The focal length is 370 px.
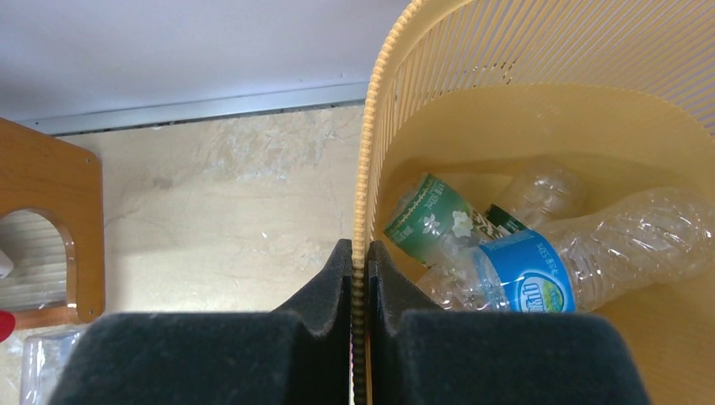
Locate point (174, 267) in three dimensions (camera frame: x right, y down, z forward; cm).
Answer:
(-21.7, 6.8, 41.2)

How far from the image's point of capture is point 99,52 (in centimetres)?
32.2

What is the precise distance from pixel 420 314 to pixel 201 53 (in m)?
0.382

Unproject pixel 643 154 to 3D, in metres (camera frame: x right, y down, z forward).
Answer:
(0.173, -0.033, 0.223)

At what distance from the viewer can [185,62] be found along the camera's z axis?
35.4 cm

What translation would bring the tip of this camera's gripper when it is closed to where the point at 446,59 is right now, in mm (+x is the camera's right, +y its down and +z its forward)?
(41, -88, 27)

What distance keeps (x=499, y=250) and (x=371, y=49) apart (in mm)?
269

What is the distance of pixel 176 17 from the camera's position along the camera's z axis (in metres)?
0.290

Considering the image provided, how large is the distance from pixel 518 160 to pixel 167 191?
1.241ft

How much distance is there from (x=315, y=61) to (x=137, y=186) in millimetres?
254

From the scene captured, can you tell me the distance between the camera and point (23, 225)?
407mm

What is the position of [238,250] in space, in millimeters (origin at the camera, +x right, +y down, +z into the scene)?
(-144, 49, 415)

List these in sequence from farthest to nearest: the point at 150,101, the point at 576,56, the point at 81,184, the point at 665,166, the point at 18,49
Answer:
1. the point at 150,101
2. the point at 81,184
3. the point at 18,49
4. the point at 665,166
5. the point at 576,56

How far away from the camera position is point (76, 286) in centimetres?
37.0

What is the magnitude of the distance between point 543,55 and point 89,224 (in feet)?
1.499

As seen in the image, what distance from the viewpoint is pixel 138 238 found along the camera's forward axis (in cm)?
41.6

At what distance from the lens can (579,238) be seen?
19.7 centimetres

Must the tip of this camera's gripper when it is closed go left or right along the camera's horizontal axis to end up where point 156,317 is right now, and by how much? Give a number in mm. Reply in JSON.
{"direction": "left", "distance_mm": 18}

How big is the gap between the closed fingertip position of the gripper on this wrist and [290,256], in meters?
0.280

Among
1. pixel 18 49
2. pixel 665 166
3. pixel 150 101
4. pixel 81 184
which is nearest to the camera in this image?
pixel 665 166

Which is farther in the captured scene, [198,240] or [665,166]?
[198,240]

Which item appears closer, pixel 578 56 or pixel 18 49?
pixel 578 56

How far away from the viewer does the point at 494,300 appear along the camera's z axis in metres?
0.180

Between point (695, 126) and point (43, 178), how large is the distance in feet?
1.675

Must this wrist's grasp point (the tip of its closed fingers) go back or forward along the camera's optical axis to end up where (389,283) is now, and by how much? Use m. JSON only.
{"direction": "back", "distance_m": 0.053}

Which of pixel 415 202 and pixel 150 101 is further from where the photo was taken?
pixel 150 101

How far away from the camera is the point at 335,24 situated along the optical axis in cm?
32.8
